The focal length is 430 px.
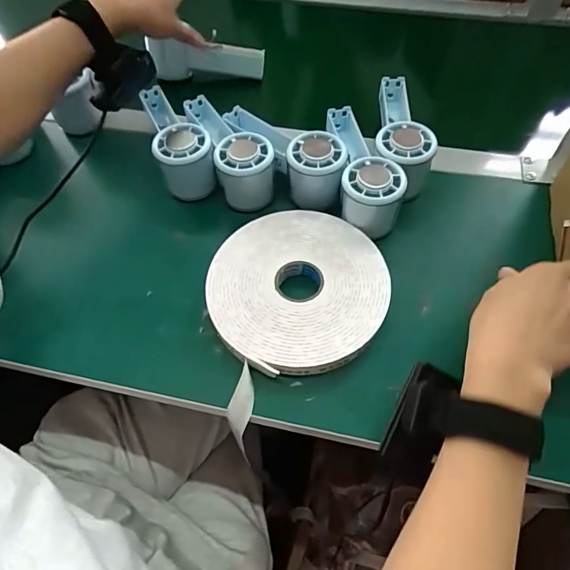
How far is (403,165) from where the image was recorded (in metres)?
0.40

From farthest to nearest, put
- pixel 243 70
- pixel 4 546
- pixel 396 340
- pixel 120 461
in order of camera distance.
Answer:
pixel 243 70, pixel 120 461, pixel 396 340, pixel 4 546

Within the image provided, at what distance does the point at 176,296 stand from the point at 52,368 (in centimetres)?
11.9

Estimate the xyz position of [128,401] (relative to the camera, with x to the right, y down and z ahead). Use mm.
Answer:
(-185, 137, 507)

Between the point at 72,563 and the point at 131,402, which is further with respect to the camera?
the point at 131,402

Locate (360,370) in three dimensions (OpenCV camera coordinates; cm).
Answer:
(6.3, 7.1, 35.8)

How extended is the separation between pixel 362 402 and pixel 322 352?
2.00 inches

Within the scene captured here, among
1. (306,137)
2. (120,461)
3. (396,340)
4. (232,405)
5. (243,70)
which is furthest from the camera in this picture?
(243,70)

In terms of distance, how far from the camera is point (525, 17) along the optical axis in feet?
2.09

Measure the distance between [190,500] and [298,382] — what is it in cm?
24.3

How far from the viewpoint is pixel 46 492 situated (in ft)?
0.81

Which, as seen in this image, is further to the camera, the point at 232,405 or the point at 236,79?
the point at 236,79

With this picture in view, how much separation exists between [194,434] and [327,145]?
361 millimetres

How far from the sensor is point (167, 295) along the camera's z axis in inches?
15.43

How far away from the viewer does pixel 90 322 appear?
15.48 inches

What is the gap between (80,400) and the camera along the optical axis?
20.27 inches

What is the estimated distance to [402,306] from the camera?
38.3cm

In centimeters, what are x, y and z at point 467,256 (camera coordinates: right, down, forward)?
(17.5, -2.7, 41.2)

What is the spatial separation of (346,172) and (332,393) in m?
0.20

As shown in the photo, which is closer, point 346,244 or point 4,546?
point 4,546

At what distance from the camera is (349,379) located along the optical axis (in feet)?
1.16

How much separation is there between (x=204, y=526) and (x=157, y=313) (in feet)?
0.80

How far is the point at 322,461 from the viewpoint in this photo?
762mm
